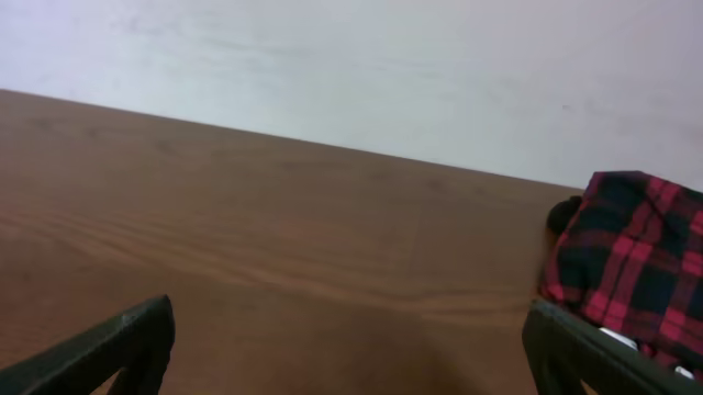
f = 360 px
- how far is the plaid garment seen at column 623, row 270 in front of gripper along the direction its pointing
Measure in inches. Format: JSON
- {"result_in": 7.7}
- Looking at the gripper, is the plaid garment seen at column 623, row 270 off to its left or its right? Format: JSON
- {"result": "right"}
